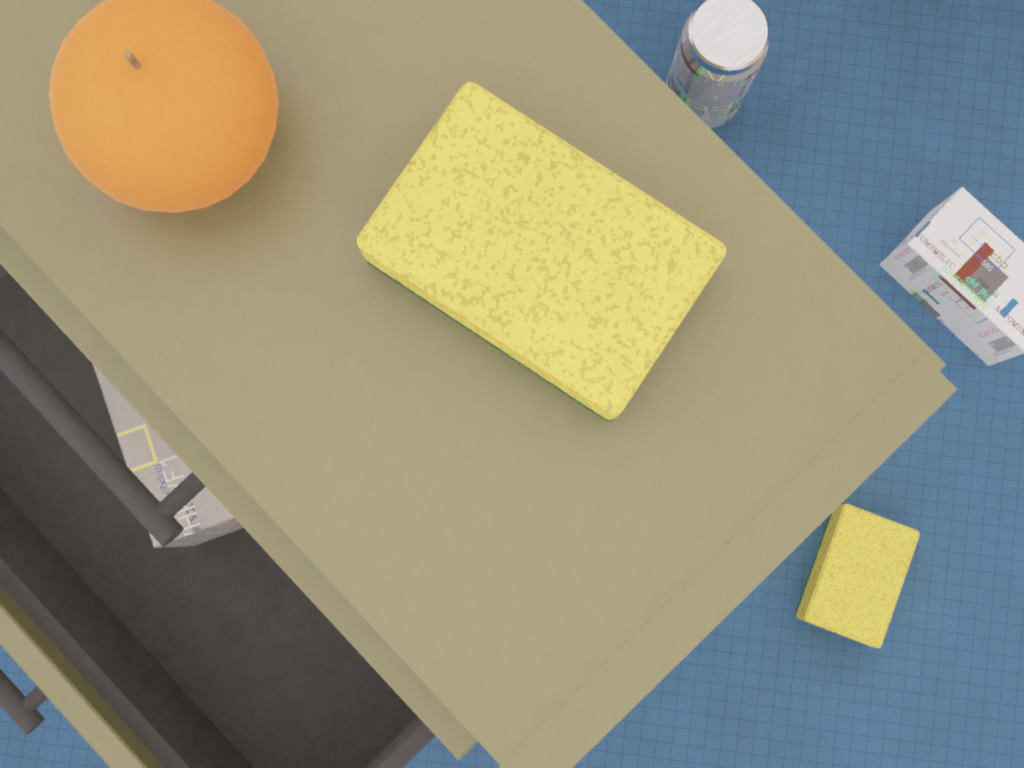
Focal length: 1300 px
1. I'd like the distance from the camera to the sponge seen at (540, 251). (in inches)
16.7in
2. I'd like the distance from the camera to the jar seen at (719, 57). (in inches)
38.1in
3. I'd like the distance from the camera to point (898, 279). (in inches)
42.7in
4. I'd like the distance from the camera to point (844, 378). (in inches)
17.7in
